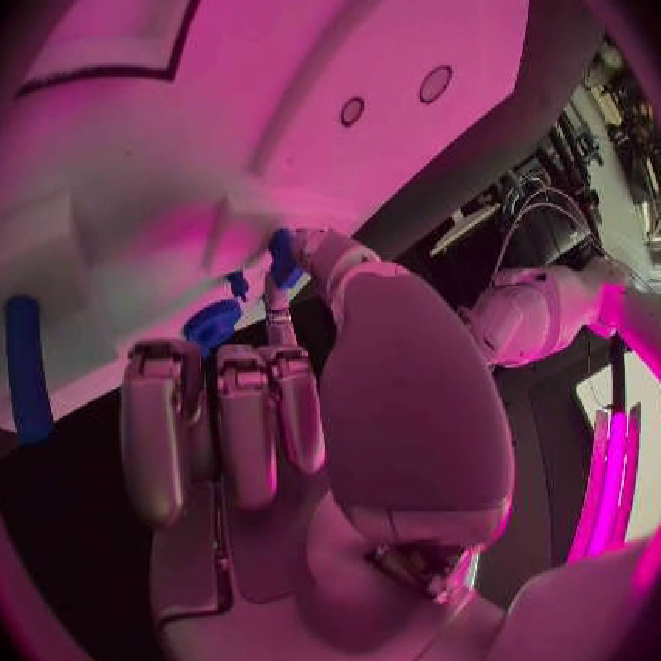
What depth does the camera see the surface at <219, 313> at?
6.8 in
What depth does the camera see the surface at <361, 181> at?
5.2 in
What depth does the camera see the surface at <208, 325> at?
6.7 in
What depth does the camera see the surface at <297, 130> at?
2.6 in
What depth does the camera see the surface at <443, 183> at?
9.1 in
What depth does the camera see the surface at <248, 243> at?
4.6 in
